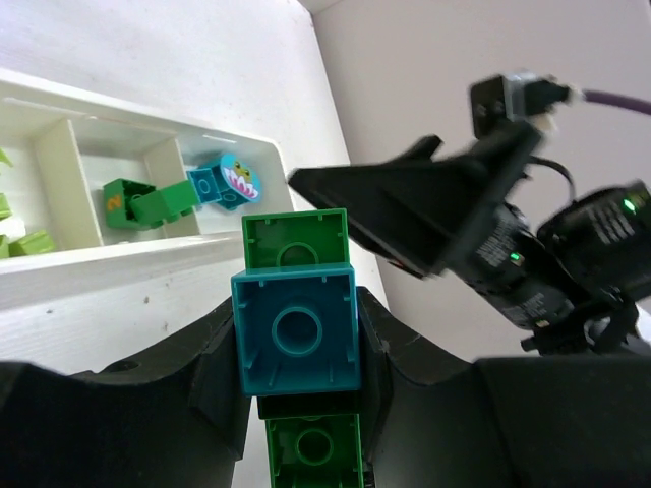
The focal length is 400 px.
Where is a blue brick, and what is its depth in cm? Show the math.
Position in the image: (201, 177)
Endpoints: (198, 169), (210, 201)
Span in the image = √((210 - 198)² + (201 - 169)²) = 34 px
Real span ≈ 3.1 cm
Distance from the camera = focal length × real span / span in the image = 400 × 3.1 / 34 = 36.5 cm
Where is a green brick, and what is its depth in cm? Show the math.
Position in the image: (297, 238)
Endpoints: (244, 242), (347, 235)
Span in the image = √((347 - 244)² + (242 - 235)²) = 103 px
Real span ≈ 3.1 cm
Distance from the camera = focal length × real span / span in the image = 400 × 3.1 / 103 = 12.0 cm
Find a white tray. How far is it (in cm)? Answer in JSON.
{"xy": [68, 139], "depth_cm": 23.5}
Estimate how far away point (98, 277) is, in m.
0.27
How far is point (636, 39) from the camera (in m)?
0.64
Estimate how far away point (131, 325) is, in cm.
28.7
